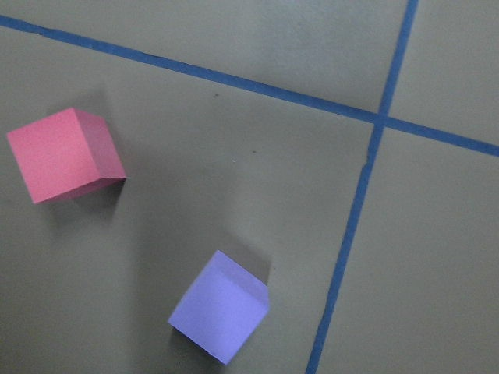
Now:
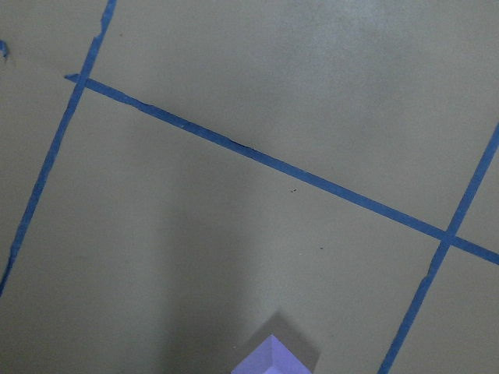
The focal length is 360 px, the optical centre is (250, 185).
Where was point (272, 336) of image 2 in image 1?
[218, 251]
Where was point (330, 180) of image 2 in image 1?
[252, 79]
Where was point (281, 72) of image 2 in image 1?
out of view
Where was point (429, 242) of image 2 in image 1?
[362, 127]
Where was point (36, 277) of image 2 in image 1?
out of view
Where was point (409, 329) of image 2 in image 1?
[357, 220]
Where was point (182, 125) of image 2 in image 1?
[92, 47]
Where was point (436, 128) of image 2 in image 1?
[349, 10]
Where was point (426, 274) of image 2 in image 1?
[365, 161]
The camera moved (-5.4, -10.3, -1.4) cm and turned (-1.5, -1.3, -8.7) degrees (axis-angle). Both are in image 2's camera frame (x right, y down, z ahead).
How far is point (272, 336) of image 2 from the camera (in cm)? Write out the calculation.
Same point in image 1: (218, 251)
Lens distortion: small
With the camera's turn undone = (218, 251) rotated by (1.5, 1.3, 8.7) degrees = (217, 236)
Parallax in y = 236 - 336 = -100 px
Pixels from centre = 236 - 185 = 51 px
Depth = (focal length * move down - pixels from centre * move ahead) / parallax = (360 * (-10.3) - 51 * (-1.4)) / (-100) = (-3708 - (-71.4)) / (-100) = -3636.6 / (-100) = 36.4 cm
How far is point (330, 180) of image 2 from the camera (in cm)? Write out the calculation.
Same point in image 1: (252, 79)
Lens distortion: small
With the camera's turn undone = (252, 79) rotated by (1.5, 1.3, 8.7) degrees = (277, 71)
Parallax in y = 71 - 180 = -109 px
Pixels from centre = 71 - 185 = -114 px
Depth = (focal length * move down - pixels from centre * move ahead) / parallax = (360 * (-10.3) - (-114) * (-1.4)) / (-109) = (-3708 - 159.6) / (-109) = -3867.6 / (-109) = 35.5 cm
